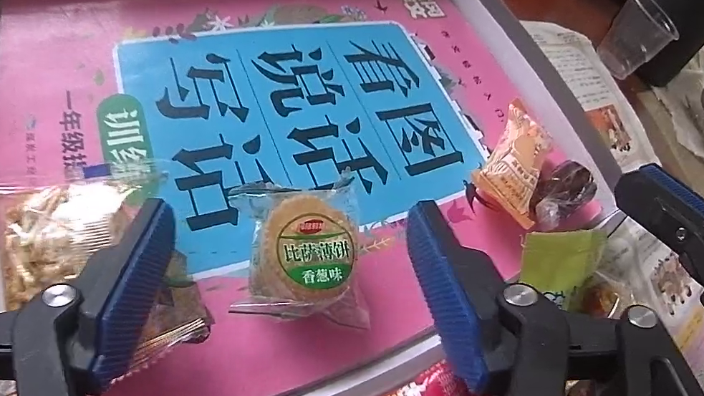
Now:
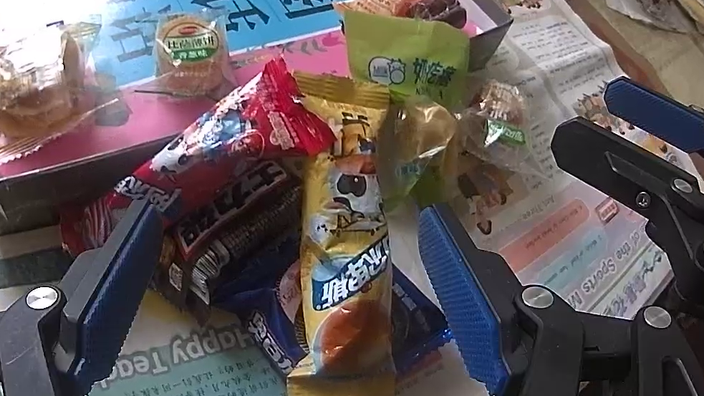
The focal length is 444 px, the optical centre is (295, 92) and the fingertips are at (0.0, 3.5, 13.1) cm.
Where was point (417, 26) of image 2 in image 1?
[578, 243]
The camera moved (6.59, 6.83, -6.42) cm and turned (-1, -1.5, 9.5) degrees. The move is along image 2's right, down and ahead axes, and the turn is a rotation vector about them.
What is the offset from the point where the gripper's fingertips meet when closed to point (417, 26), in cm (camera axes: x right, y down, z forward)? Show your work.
Match in image 1: (578, 243)
Lens distortion: too large to triangulate
Depth by eye ≈ 20.3 cm
Right of the camera ≈ 5.8 cm
Down from the camera ≈ -3.1 cm
From the fingertips = (right, down, depth) - fingertips = (5.8, -3.1, 20.3) - (0.0, 3.5, 13.1) = (5.8, -6.6, 7.2) cm
Is that point where the fingertips would close? no
